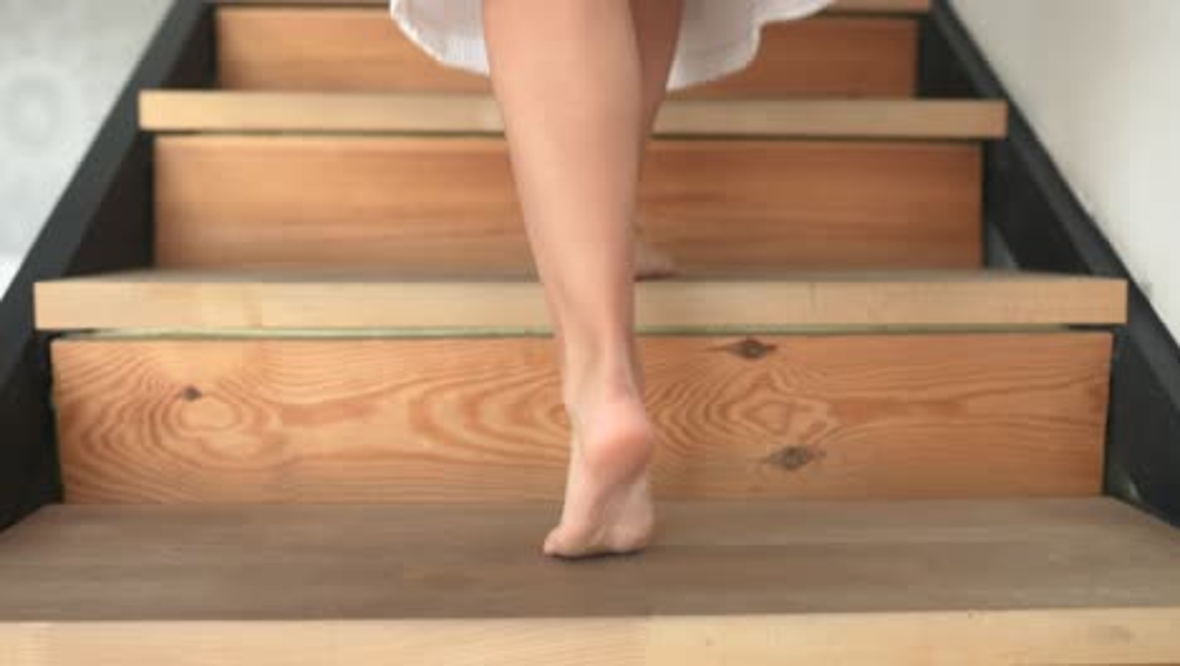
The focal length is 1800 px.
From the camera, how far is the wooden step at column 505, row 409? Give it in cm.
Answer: In camera coordinates, the wooden step at column 505, row 409 has a depth of 149.1 cm.
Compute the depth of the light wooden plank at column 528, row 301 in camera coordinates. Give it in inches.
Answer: The light wooden plank at column 528, row 301 lies at roughly 58.5 in from the camera.
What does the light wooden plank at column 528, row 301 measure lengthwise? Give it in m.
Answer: A ruler laid along the light wooden plank at column 528, row 301 would read about 0.903 m.
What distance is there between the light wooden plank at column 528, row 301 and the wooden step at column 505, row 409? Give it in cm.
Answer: The actual distance between the light wooden plank at column 528, row 301 and the wooden step at column 505, row 409 is close to 9.2 cm.
